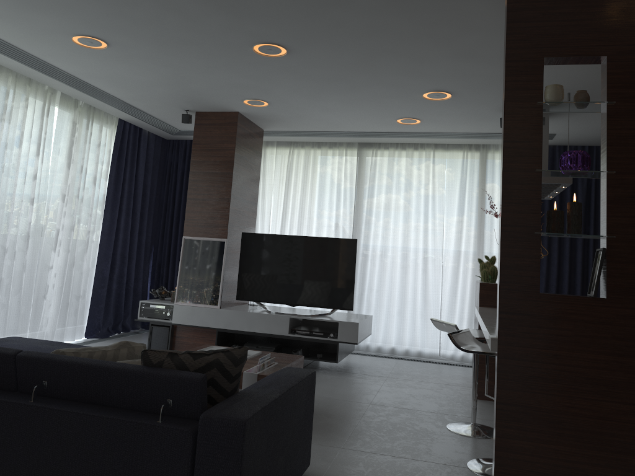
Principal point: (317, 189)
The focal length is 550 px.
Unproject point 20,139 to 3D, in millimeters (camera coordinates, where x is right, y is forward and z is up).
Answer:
(-2738, 5054, 456)

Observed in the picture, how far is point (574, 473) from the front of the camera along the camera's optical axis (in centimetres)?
236

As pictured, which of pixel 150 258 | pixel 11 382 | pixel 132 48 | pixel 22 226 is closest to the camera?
pixel 11 382

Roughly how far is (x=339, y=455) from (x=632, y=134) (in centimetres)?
222

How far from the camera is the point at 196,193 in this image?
5.78 m

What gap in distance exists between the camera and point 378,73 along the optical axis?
4.33 metres

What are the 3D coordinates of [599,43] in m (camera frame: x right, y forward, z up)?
(1.33, 2.58, 0.69)

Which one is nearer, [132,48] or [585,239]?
[132,48]

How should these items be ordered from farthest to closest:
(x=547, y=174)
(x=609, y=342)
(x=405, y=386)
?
(x=405, y=386), (x=547, y=174), (x=609, y=342)

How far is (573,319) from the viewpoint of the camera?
2442mm

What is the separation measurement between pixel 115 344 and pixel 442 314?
4.73 m

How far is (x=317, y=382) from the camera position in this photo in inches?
189

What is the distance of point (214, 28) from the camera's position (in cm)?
368

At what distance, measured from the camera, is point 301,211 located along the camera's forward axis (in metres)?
7.00

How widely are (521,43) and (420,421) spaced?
260 cm

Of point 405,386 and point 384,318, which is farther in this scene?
point 384,318

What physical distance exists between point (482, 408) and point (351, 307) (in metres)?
1.55

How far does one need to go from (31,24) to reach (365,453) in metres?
3.57

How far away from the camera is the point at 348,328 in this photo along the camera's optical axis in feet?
16.8

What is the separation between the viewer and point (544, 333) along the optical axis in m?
2.46

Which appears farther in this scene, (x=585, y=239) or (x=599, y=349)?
(x=585, y=239)

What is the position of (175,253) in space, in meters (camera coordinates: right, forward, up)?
(-1.89, 7.32, -0.86)

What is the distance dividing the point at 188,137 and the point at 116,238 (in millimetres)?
1626
